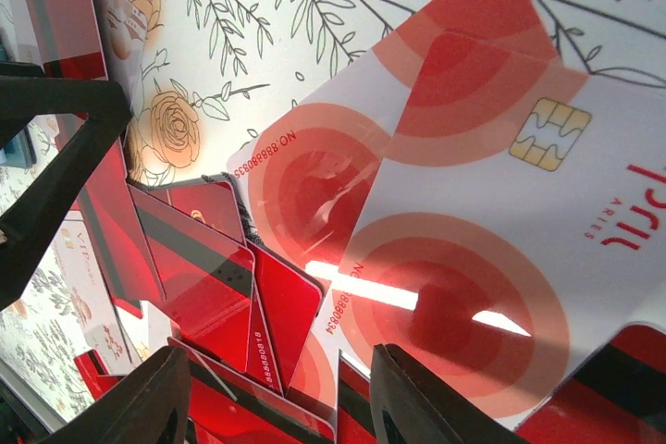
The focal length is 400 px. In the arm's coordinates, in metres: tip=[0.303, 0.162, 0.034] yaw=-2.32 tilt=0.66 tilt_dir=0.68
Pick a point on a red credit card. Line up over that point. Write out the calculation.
Red credit card: pixel (240, 412)
Going straight down, the gripper lands at: (341, 317)
Gap right in the image ~ -0.045 m
Gap up in the image ~ -0.064 m
Image right, in the arm's axes = (cos(yaw), sin(yaw)) = (cos(-2.32), sin(-2.32)) = (-0.681, -0.732)
Image up, in the arm's axes = (-sin(yaw), cos(yaw)) = (0.732, -0.681)
Move = gap right * image right + gap up * image up = -0.045 * (-0.681, -0.732) + (-0.064) * (0.732, -0.681) = (-0.016, 0.077) m
New position = tip + move = (0.303, 0.162) + (-0.016, 0.077) = (0.287, 0.239) m
Length of the move = sqrt((-0.016)**2 + 0.077**2) = 0.079 m
Lined up to begin with (within 0.02 m)? 0.079 >= 0.02, so no
